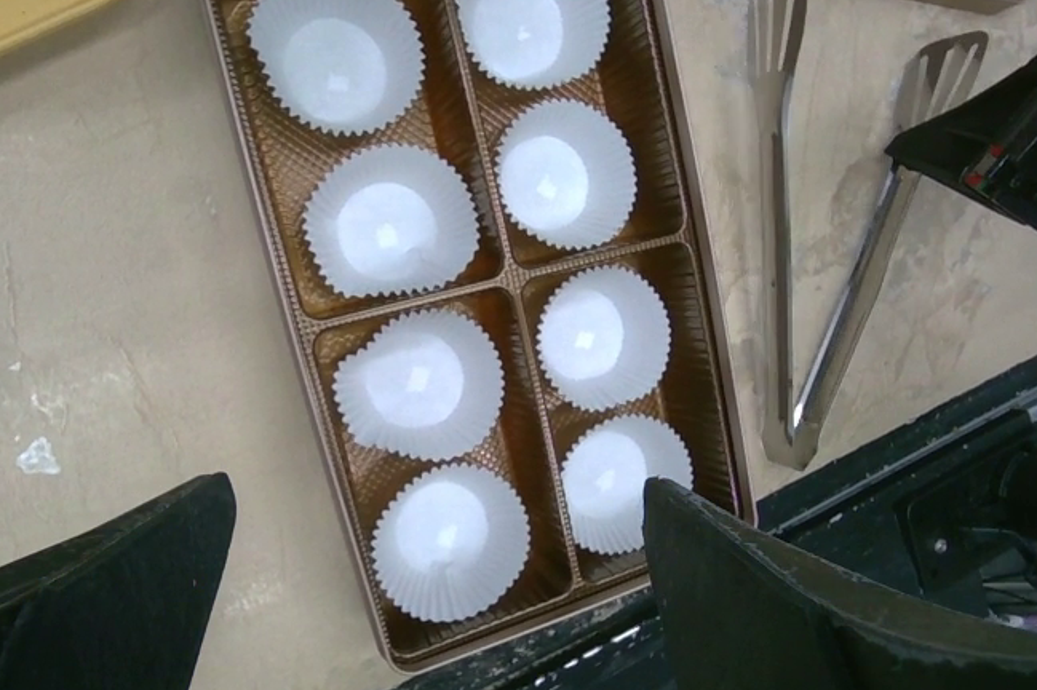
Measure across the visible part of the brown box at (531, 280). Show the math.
Real span ≈ 20.1 cm
Edge pixels: (292, 335), (706, 240)
Span in pixels = √((706 − 292)² + (335 − 240)²) = 425 px
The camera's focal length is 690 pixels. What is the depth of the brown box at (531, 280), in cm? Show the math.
Depth = focal length × real span / span in pixels = 690 × 20.1 / 425 = 32.6 cm
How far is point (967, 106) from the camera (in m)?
0.372
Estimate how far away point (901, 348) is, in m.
0.445
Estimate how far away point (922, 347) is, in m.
0.450
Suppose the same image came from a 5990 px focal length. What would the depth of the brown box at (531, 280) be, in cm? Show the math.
Depth = focal length × real span / span in pixels = 5990 × 20.1 / 425 = 283.3 cm
